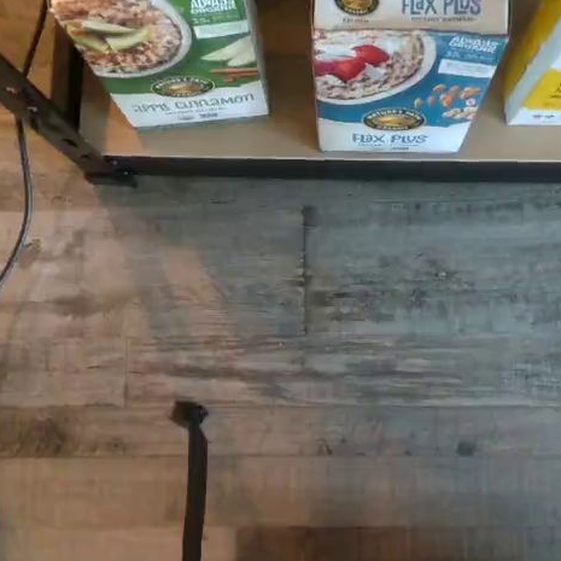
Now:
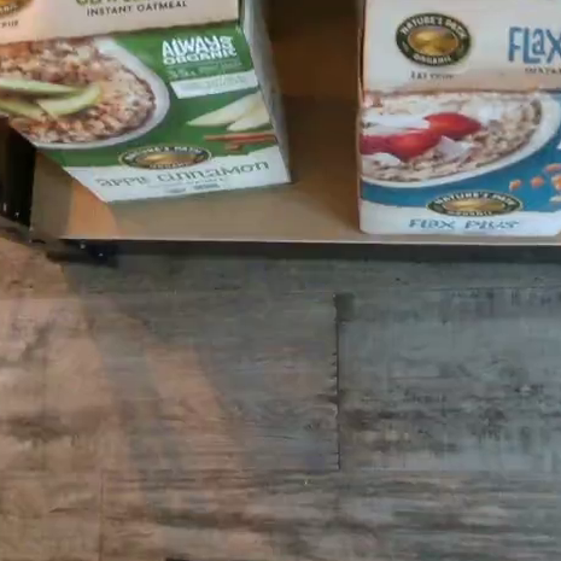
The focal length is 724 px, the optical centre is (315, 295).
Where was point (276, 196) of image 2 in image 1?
[258, 125]
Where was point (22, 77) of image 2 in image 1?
[101, 21]
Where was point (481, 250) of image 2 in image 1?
[408, 167]
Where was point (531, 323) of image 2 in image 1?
[447, 227]
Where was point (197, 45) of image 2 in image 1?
[212, 1]
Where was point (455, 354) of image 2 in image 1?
[391, 249]
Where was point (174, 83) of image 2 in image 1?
[195, 28]
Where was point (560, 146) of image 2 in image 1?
[439, 70]
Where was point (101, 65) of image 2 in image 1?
[152, 13]
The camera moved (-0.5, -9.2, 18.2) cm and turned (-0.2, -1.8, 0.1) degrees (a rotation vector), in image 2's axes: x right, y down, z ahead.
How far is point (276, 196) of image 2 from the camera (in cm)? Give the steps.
In image 1: (258, 125)
Lens distortion: small
With the camera's turn undone = (258, 125) rotated by (0.2, 1.8, -0.1) degrees = (281, 123)
Parallax in y = 123 - 196 = -73 px
Pixels from centre = 123 - 295 = -172 px
Depth = (focal length * move down - pixels from centre * move ahead) / parallax = (724 * (-9.2) - (-172) * 18.2) / (-73) = (-6660.8 - (-3130.4)) / (-73) = -3530.4 / (-73) = 48.4 cm
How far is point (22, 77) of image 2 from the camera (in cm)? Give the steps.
In image 1: (101, 21)
Lens distortion: small
With the camera's turn undone = (101, 21) rotated by (0.2, 1.8, -0.1) degrees = (125, 21)
Parallax in x = 125 - 22 = 103 px
Pixels from centre = 125 - 315 = -190 px
Depth = (focal length * move right - pixels from centre * move ahead) / parallax = (724 * (-0.5) - (-190) * 18.2) / 103 = (-362 - (-3458)) / 103 = 3096 / 103 = 30.1 cm
